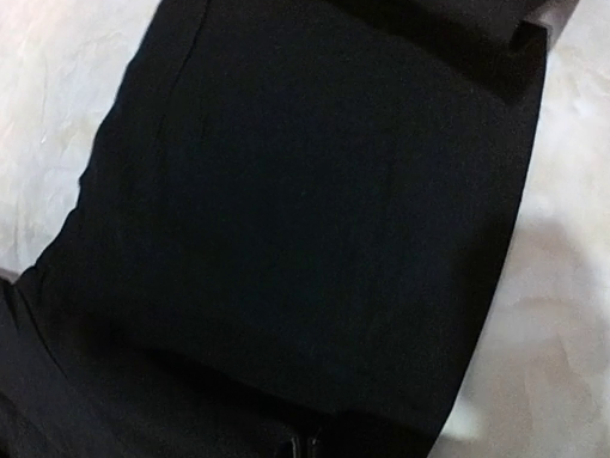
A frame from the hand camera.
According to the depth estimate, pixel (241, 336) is 13.7 cm from the camera.
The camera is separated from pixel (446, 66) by 11.4 cm.
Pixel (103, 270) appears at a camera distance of 16.6 cm.
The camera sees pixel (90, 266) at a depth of 17.0 cm.
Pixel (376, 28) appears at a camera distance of 12.4 cm.
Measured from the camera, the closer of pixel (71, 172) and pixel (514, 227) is pixel (514, 227).
